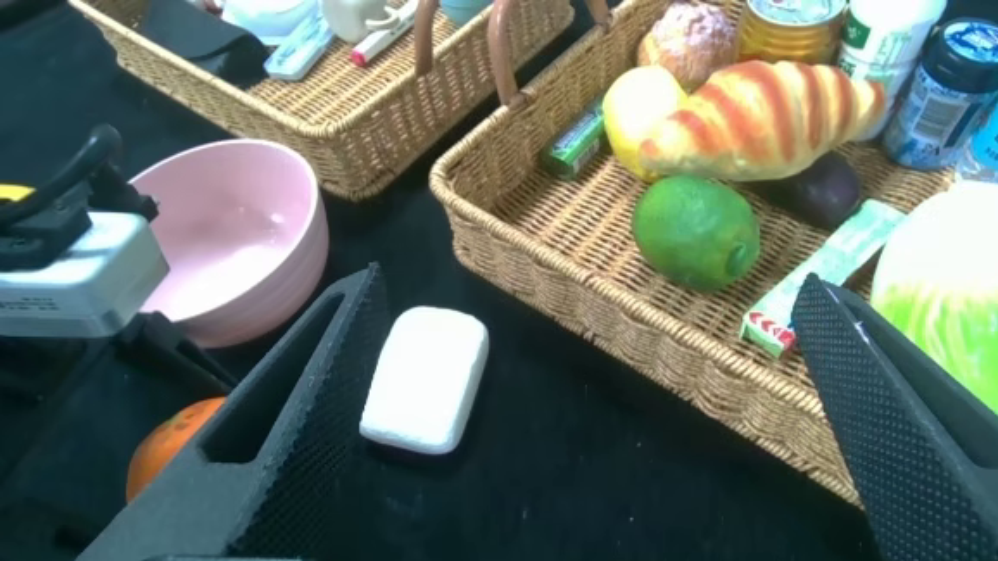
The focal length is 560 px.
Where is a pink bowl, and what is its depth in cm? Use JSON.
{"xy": [233, 233], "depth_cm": 40.1}
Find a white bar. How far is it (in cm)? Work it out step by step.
Position in the image: (425, 378)
Edges: (406, 449), (447, 309)
Apparent size = √((447 − 406)² + (449 − 309)²) = 146 px
Actual size ≈ 8.8 cm
Depth = focal length × actual size ÷ apparent size = 560 × 8.8 ÷ 146 = 33.8 cm
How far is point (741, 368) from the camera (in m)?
0.260
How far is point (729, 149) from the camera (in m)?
0.322
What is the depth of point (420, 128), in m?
0.445
